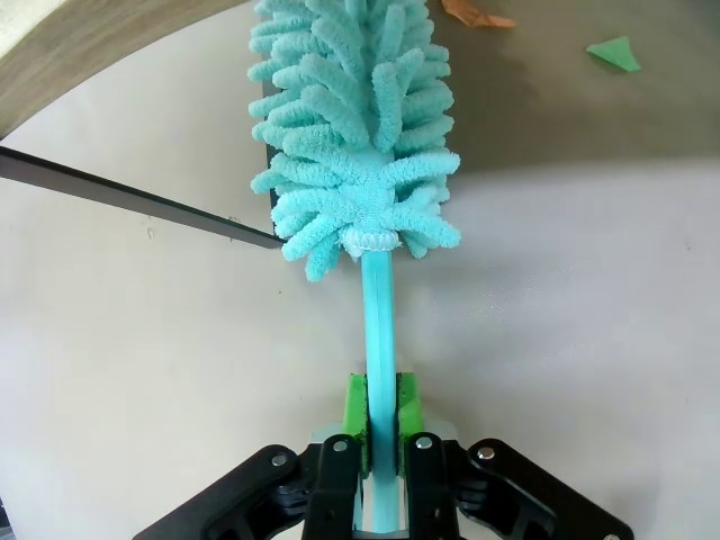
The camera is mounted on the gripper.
The distance from the camera to the fluffy teal duster at pixel 357,136 is 0.111 meters.
The camera depth at the point at 102,133 is 0.237 meters.
The camera is separated from the point at 168,370 by 0.216 meters.
The point at 468,361 lies at roughly 0.178 meters from the camera.
The estimated depth of the point at 232,514 from the camera is 0.084 meters.
Seen from the camera, the point at 465,59 lies at a depth of 0.182 meters.
